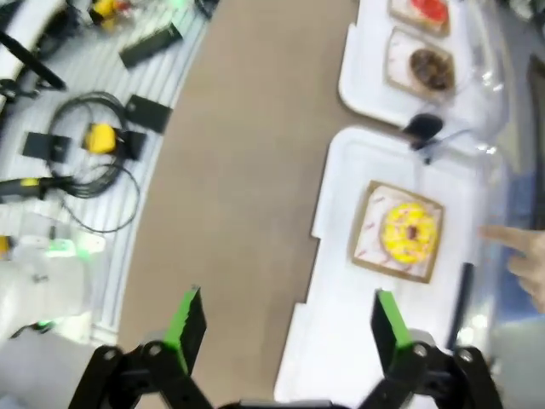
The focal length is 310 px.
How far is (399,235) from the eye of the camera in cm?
43.2

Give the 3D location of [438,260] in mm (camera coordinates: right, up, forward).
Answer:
(280, -80, 468)

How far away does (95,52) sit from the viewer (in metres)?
0.60

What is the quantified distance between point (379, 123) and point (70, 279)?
2.077ft

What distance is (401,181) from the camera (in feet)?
1.55

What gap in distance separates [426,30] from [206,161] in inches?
20.50

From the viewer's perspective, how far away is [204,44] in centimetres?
47.9

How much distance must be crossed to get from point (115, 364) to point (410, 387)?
0.303 ft

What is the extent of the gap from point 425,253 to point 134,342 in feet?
1.56

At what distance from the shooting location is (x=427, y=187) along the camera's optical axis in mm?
476

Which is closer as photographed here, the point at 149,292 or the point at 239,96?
the point at 149,292

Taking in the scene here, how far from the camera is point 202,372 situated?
1.410ft

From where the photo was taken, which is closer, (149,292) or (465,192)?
(149,292)

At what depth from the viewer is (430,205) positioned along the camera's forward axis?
451mm

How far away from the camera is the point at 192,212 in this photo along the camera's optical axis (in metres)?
0.45

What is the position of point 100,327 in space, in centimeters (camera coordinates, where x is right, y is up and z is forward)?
(-36.9, -24.5, 55.7)

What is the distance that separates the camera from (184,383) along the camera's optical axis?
0.08 m

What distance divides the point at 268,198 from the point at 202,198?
10.0cm

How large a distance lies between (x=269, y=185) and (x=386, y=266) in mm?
222

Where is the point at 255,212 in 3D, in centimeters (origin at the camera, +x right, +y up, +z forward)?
(-2.7, 0.1, 45.7)

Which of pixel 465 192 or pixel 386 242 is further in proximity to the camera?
pixel 465 192
